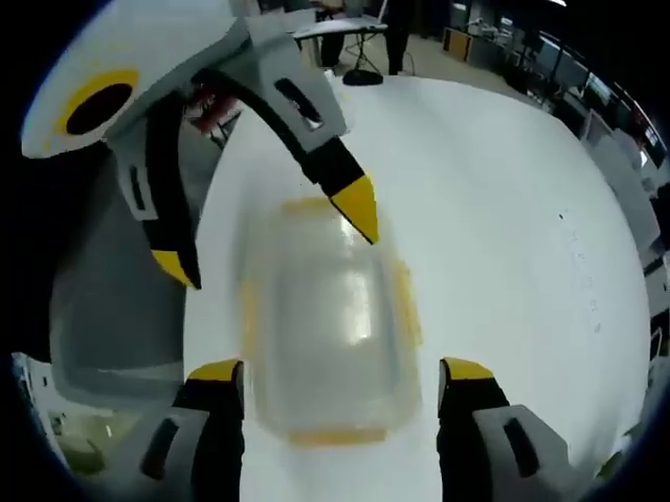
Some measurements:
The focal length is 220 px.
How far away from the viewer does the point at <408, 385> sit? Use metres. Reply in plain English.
The camera sees the point at <408, 385> at a depth of 0.179m.
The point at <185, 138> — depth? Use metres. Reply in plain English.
From the lens, the point at <185, 138> is about 0.276m away.
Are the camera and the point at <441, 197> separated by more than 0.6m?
No
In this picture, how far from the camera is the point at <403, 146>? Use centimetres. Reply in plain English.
The point at <403, 146> is at a depth of 30.4cm.
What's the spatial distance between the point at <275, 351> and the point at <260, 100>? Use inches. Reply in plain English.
The point at <260, 100> lies at a distance from the point at <275, 351> of about 8.2in.
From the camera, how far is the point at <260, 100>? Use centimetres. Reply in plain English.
The point at <260, 100> lies at roughly 6.5cm from the camera.
